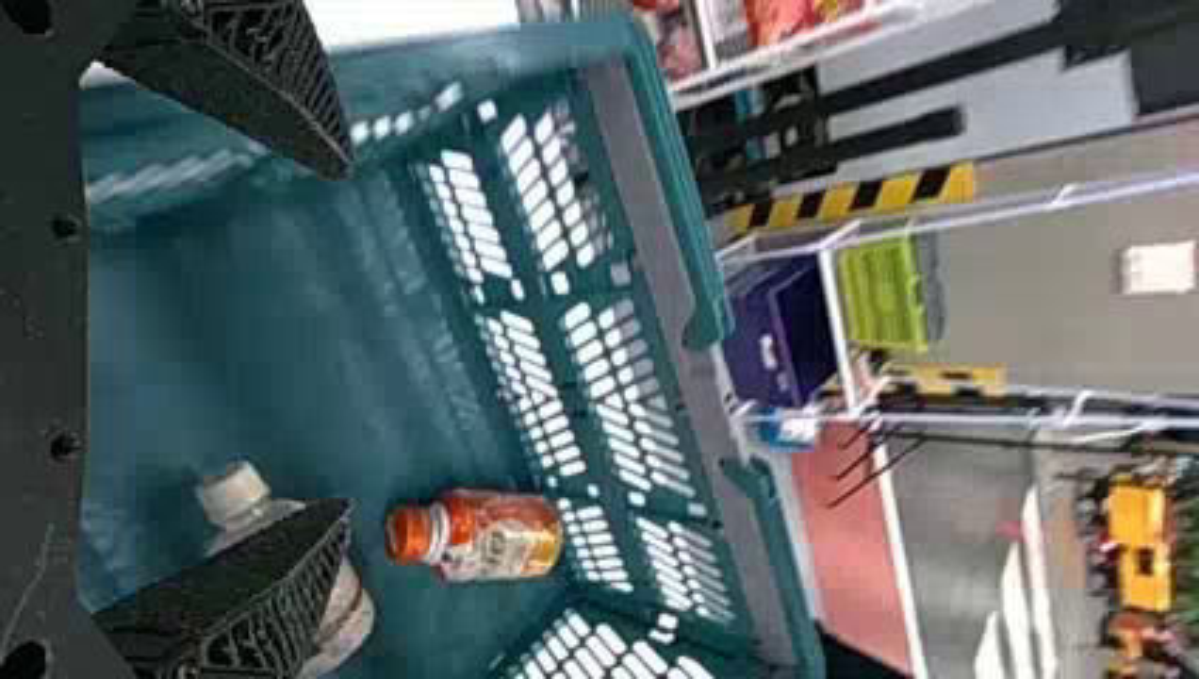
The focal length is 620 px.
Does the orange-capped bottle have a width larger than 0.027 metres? yes
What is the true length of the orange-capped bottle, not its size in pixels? 0.132 metres
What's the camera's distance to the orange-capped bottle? 0.449 metres
